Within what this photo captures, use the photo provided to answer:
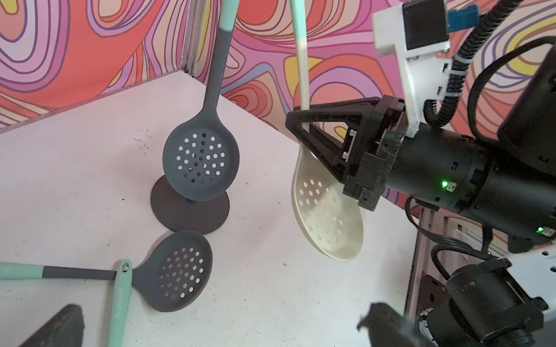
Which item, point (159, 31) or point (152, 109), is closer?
point (152, 109)

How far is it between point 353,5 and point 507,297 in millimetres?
529

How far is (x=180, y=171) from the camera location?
386 millimetres

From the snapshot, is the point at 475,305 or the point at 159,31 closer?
the point at 475,305

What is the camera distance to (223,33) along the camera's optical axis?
0.297 meters

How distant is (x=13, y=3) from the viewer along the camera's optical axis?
0.397 meters

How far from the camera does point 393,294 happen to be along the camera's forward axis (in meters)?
0.535

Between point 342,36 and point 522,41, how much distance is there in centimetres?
29.3

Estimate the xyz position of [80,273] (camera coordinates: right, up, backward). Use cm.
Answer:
(-25.6, -12.3, -34.4)

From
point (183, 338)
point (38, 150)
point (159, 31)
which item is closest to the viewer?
point (183, 338)

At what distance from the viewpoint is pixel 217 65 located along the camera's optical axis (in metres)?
0.323

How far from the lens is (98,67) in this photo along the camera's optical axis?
597 mm

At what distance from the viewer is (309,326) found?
435 mm

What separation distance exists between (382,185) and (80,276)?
366mm

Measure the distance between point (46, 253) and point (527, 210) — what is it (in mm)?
498

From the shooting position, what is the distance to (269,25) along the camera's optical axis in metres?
0.729

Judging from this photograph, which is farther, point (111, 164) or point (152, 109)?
point (152, 109)

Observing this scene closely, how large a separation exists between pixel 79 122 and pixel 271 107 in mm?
491

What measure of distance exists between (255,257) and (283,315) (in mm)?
89

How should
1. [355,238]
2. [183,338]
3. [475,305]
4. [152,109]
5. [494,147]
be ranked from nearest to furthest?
[494,147], [355,238], [183,338], [475,305], [152,109]

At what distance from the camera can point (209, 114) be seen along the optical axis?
0.368 meters

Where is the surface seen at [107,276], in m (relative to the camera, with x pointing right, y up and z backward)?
(-0.226, -0.128, -0.358)

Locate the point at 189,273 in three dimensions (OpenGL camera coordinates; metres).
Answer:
(-0.118, -0.123, -0.375)
